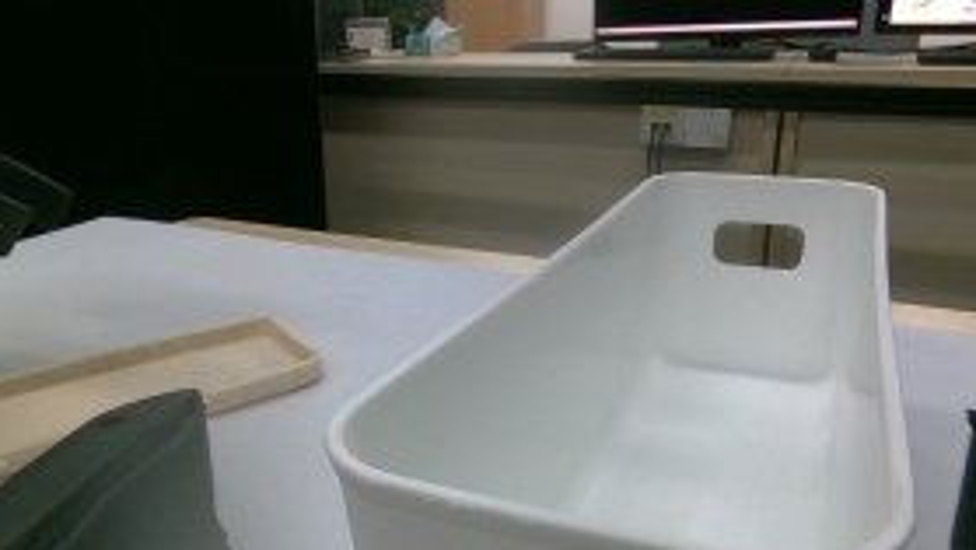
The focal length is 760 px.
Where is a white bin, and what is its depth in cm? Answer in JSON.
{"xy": [624, 471], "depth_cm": 29.5}
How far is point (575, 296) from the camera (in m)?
0.254
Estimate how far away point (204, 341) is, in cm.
41.5
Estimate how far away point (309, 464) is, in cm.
30.8
